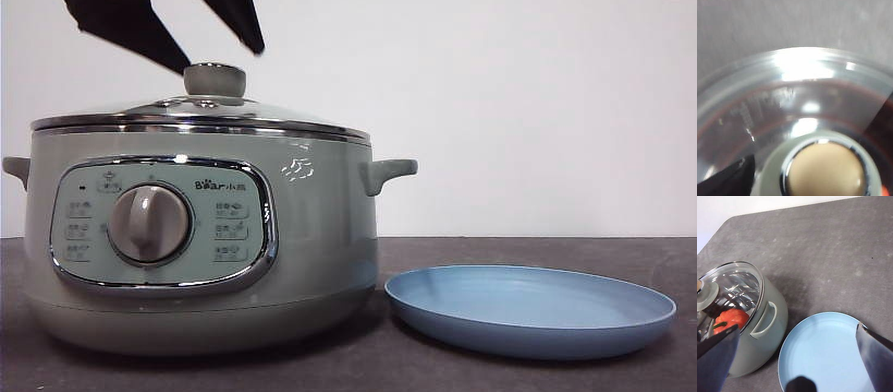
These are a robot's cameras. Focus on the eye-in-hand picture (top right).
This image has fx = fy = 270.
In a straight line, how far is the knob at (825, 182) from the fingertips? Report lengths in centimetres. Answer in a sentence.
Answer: From the end effector fingertips to the knob at (825, 182) it is 1.0 centimetres.
